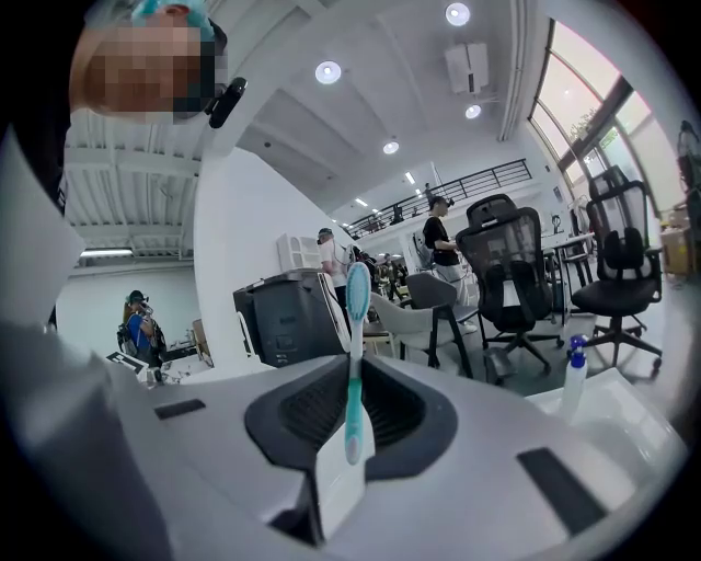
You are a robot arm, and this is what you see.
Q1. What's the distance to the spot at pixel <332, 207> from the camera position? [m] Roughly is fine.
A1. 7.3 metres

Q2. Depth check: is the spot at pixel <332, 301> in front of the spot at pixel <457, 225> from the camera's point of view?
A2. yes

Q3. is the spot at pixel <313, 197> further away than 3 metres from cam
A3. yes

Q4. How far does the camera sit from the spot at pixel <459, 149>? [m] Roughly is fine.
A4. 4.2 metres

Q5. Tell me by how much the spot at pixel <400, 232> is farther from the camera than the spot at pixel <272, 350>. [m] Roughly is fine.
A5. 4.7 metres

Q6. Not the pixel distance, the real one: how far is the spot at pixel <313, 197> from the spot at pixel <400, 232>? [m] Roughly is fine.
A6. 4.1 metres

